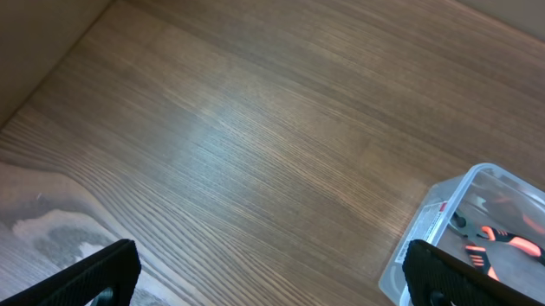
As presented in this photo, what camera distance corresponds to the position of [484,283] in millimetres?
63

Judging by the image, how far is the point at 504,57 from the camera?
42.7 cm

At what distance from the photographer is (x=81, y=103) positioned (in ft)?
1.388

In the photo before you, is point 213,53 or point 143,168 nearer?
point 143,168

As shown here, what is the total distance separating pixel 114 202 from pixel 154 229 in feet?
0.227

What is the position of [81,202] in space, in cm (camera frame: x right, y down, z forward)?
(-26.4, 6.9, 38.8)

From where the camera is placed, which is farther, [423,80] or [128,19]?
[128,19]

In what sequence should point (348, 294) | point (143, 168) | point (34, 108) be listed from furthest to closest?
point (34, 108) → point (143, 168) → point (348, 294)

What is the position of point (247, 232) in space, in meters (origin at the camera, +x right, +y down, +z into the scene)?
(-0.033, 0.105, 0.374)

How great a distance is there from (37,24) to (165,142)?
0.238 meters

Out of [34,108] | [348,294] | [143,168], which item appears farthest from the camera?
[34,108]

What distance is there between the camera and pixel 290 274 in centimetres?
36.1

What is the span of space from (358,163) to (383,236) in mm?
102

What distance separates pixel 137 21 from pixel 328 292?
1.637 ft

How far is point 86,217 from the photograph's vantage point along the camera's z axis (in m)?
0.383

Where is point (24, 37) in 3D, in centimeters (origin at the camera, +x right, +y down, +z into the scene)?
(-33.8, -15.8, 38.3)

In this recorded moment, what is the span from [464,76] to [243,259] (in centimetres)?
42.1

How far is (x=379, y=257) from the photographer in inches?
14.30

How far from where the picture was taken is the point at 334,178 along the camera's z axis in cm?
38.9

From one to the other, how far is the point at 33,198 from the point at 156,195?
175mm

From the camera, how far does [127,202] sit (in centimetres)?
38.7

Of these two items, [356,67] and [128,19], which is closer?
[356,67]

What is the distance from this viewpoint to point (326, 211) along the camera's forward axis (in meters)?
0.378
